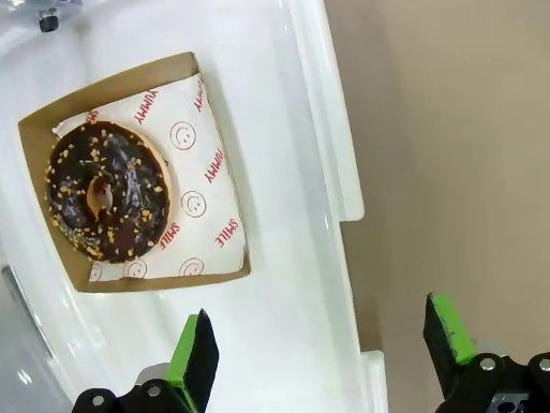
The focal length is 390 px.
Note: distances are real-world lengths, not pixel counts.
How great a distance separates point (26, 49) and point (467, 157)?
312 millimetres

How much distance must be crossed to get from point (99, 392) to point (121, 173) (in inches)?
6.09

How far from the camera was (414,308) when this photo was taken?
0.259 metres

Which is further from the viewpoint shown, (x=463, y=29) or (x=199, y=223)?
(x=199, y=223)

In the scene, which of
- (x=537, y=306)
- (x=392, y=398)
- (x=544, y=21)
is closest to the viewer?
(x=544, y=21)

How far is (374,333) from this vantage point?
10.59 inches

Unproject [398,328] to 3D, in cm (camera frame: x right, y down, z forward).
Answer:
(9.0, 9.0, 26.6)

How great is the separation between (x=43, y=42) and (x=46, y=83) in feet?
0.102

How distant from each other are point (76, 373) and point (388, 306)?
0.300 meters

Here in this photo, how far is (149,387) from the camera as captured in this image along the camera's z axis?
9.9 cm

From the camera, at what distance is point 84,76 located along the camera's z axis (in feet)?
0.776

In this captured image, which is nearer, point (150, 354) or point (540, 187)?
point (540, 187)

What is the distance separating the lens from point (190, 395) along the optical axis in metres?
0.105

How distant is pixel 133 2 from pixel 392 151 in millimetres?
185

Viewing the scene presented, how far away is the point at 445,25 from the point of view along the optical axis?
0.651 feet

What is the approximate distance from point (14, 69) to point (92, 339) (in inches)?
9.45

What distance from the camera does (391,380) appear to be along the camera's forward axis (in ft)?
0.926

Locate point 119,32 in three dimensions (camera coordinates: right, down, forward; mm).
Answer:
(-100, -110, 218)

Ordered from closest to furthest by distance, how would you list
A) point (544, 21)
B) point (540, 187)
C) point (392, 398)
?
point (544, 21), point (540, 187), point (392, 398)

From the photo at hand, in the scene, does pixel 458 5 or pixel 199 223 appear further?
pixel 199 223

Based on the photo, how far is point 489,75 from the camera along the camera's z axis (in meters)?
0.203

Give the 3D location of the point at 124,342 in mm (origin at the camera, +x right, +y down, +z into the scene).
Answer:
(-131, 118, 307)

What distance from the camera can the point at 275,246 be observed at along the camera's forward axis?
0.251m
